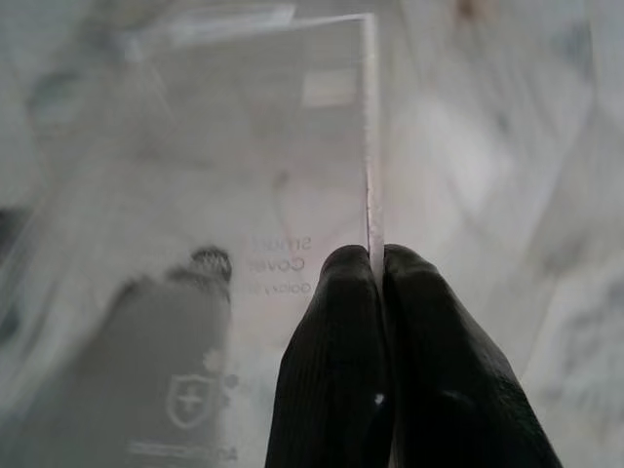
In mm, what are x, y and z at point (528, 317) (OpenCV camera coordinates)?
(384, 156, 699)

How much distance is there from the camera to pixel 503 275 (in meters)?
0.686

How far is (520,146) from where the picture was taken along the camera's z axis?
69.1 cm

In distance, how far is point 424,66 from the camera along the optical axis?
25.84 inches

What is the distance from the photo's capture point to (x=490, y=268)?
0.681 metres

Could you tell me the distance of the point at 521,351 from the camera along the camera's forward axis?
0.703m

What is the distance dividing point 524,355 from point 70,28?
1048 mm

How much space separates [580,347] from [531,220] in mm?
253

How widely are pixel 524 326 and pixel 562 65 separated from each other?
0.486 meters

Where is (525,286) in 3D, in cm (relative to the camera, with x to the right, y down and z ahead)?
(37.4, 10.0, 69.3)

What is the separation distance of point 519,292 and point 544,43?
0.466m

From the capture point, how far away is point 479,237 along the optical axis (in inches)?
26.62

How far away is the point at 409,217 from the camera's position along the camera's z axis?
2.158 feet

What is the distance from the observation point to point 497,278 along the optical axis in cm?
68.4

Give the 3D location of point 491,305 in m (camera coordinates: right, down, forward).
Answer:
(0.313, 0.132, 0.687)

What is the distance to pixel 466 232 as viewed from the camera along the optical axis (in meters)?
0.673

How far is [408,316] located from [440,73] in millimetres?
692
